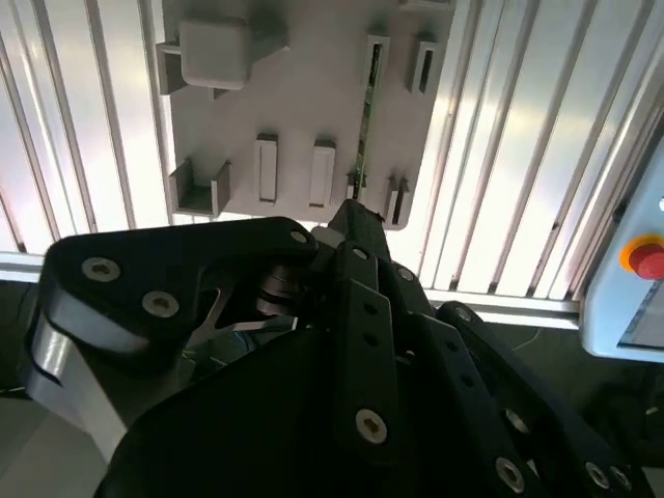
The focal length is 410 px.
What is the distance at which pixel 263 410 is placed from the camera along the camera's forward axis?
6.8 centimetres

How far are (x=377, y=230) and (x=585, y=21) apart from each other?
264mm

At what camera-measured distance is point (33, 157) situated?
35.9 cm

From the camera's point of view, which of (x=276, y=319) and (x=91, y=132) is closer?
(x=276, y=319)

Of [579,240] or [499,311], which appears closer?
[579,240]

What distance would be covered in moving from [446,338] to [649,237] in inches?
13.30

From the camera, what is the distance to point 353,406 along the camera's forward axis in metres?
0.067

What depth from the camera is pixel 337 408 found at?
66mm

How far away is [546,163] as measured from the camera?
0.345 meters

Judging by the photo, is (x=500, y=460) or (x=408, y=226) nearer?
(x=500, y=460)

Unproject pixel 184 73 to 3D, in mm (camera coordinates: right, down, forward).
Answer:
(-66, -78, 184)

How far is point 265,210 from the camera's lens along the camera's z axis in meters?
0.368

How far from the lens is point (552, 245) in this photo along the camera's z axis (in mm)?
390

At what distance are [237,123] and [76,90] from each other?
13.3 centimetres

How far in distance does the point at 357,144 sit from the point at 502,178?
0.430 feet

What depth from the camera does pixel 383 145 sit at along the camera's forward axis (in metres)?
0.334

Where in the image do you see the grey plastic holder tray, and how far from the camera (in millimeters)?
(302, 93), 316 millimeters

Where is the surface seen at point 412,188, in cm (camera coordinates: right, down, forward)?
(7.1, -5.0, 35.5)
